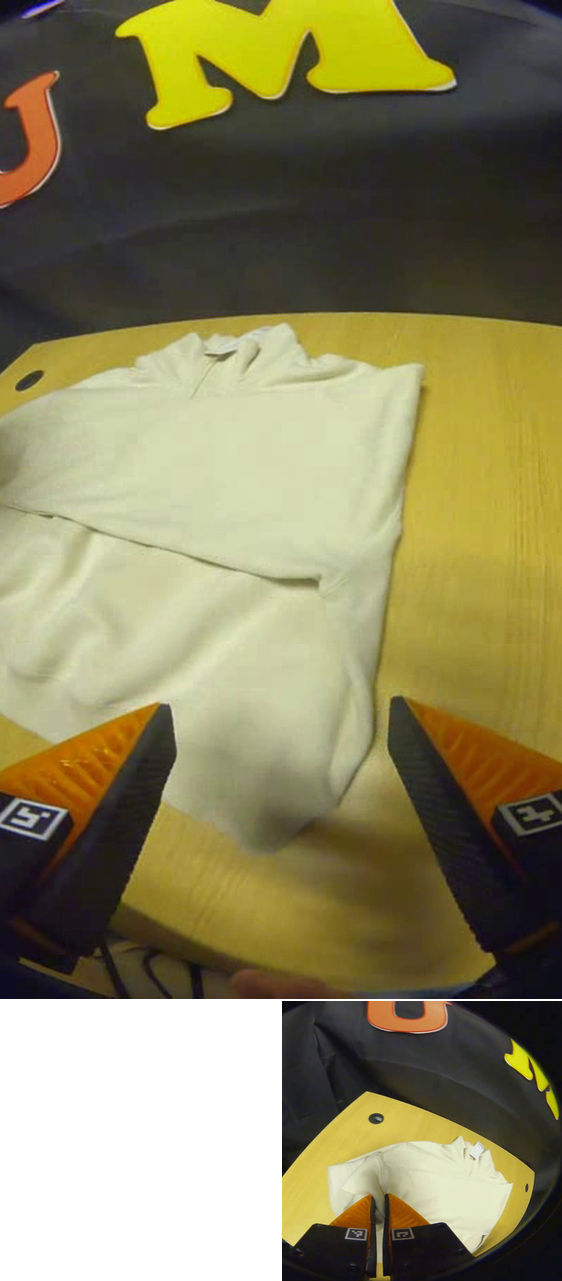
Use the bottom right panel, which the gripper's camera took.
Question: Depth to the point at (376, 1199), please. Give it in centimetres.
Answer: 11.8 centimetres

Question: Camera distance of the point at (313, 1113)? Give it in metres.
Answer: 0.505 metres

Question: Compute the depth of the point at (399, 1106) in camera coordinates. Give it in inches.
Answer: 19.2 inches

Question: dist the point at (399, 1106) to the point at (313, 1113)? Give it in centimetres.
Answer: 53.1 centimetres

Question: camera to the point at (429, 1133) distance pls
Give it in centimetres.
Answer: 42.7 centimetres

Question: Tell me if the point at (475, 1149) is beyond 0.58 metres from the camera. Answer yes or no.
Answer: no

